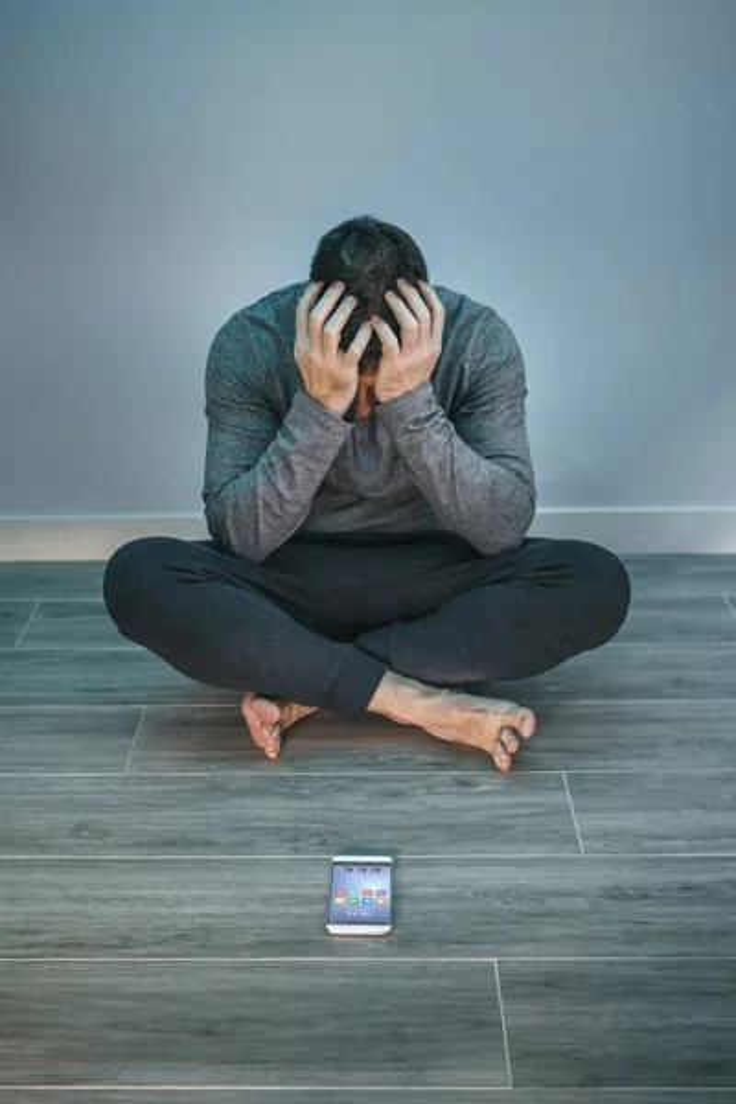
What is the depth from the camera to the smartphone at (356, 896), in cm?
183.9
